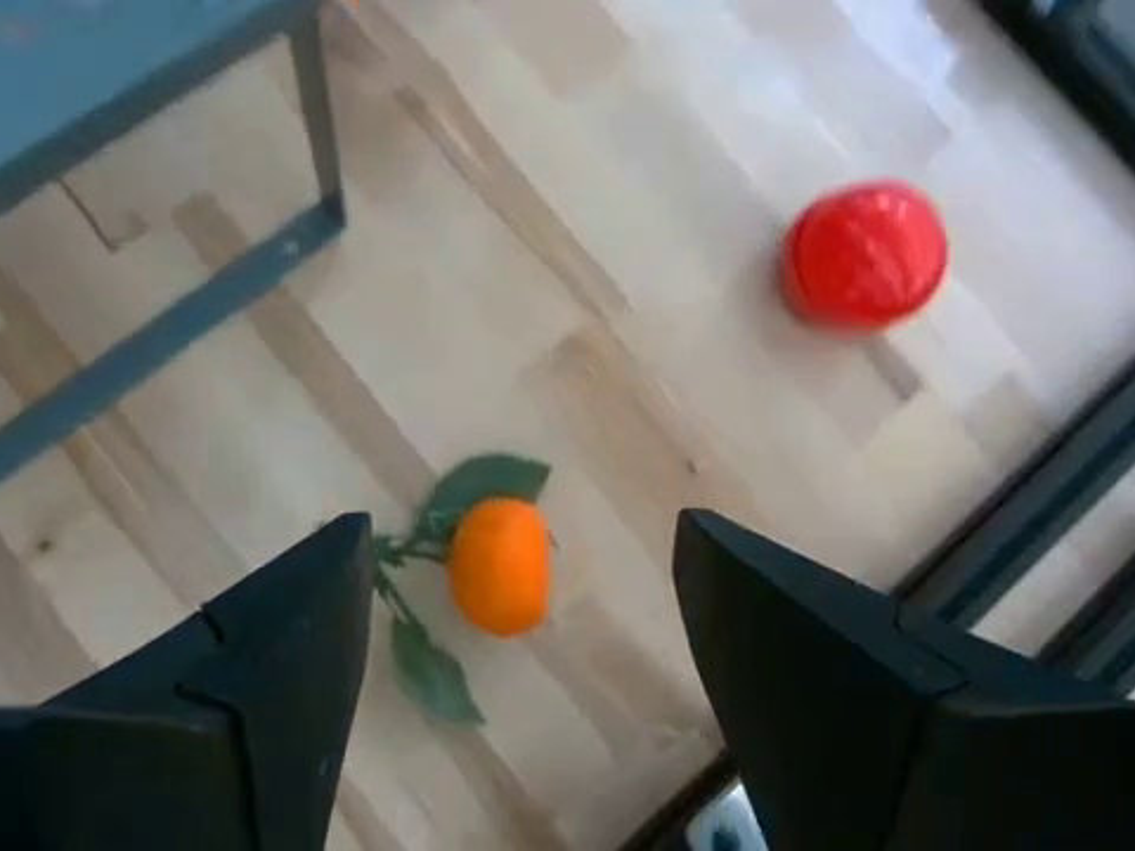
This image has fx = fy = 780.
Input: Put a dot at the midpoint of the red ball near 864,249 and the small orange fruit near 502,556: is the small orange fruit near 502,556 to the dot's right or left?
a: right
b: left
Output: b
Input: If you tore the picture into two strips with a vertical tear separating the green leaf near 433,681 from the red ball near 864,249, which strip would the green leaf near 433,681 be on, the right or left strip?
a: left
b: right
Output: a
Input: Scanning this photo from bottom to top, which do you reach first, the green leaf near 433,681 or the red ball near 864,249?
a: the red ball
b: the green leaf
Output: b
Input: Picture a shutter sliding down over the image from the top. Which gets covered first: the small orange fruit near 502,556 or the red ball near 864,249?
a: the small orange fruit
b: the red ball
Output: b
